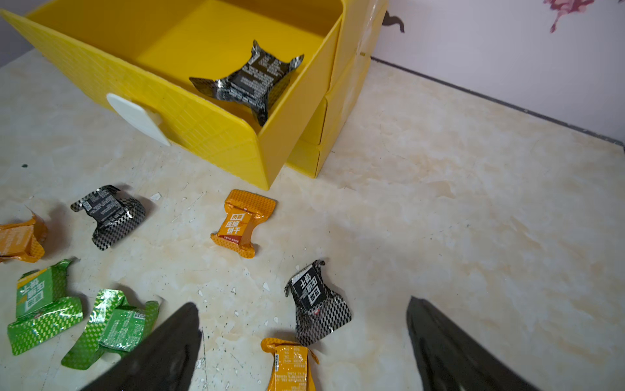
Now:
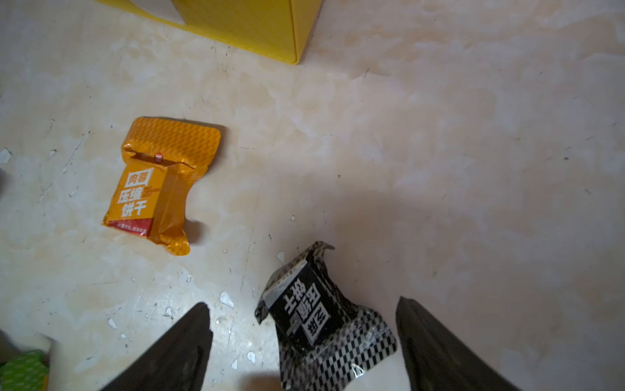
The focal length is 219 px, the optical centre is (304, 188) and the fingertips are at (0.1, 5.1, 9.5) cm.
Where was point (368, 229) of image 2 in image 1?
[341, 258]
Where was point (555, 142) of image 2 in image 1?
[426, 230]
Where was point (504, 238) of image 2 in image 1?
[404, 272]
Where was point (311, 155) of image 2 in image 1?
[316, 220]
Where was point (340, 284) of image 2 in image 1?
[326, 283]
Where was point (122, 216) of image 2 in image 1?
[227, 233]
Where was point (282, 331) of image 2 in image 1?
[298, 296]
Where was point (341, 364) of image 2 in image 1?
[324, 320]
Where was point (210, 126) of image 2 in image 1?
[270, 199]
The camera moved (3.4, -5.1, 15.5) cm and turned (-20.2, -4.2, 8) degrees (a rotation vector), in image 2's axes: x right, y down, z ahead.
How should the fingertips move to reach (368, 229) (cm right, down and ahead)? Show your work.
Same point in image 1: (341, 258)
Lens distortion: small, but non-square pixels can throw off triangulation
Estimated depth ≈ 14.2 cm
Right of the camera ≈ 4.1 cm
Down from the camera ≈ 2.5 cm
From the fingertips = (right, down, depth) − fingertips = (4.1, 2.5, 14.2) − (0.1, 5.1, 9.5) = (4.0, -2.6, 4.7) cm
Between the fingers? no
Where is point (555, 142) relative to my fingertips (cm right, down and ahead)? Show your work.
Same point in image 1: (426, 230)
Lens distortion: small
Corrected for the turn = (426, 230) rotated by (20.2, 4.2, -8) degrees = (449, 133)
Disparity in x = 449 − 555 = -106 px
Pixels from centre = 449 − 304 = 145 px
Depth = (focal length × move right − pixels from centre × move ahead) / disparity = (219 × 3.4 − 145 × 15.5) / (-106) = (744.6 − 2247.5) / (-106) = -1502.9 / (-106) = 14.2 cm
Right of the camera ≈ 16.3 cm
Down from the camera ≈ -2.7 cm
From the fingertips = (right, down, depth) − fingertips = (16.3, -2.7, 14.2) − (0.1, 5.1, 9.5) = (16.2, -7.8, 4.7) cm
Between the fingers? no
